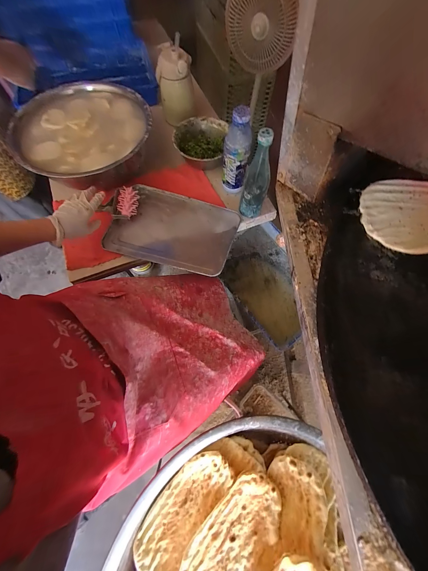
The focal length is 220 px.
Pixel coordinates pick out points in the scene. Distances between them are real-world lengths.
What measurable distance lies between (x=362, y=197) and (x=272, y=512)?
0.720 metres

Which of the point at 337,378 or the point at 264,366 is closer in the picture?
the point at 337,378

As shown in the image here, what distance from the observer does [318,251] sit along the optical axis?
492 millimetres

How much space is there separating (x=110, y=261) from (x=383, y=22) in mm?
662

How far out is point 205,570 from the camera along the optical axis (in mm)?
435

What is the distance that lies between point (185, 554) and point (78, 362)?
457 mm

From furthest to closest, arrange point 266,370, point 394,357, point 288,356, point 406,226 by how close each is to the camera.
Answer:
point 266,370 > point 288,356 > point 406,226 > point 394,357

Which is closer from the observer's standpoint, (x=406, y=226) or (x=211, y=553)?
(x=406, y=226)

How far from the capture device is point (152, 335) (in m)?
0.478

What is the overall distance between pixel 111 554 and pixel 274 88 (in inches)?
69.85

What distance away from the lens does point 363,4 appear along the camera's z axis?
0.947ft

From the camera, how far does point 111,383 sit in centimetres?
37.0

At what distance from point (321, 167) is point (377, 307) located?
0.963ft

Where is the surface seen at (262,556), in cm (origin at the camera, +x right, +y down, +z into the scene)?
(10.6, 59.2, 47.4)

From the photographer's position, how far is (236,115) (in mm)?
483

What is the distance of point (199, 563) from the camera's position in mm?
435

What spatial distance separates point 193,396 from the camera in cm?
45.7

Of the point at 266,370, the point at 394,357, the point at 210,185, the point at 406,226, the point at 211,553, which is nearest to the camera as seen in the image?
the point at 394,357

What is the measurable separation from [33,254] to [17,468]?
1.605m

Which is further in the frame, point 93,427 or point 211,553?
point 211,553

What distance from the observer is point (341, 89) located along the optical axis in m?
0.376

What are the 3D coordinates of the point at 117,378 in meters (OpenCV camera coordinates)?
(-0.168, 0.162, 0.376)

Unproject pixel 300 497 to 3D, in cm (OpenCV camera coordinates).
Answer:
(20.6, 50.4, 51.4)
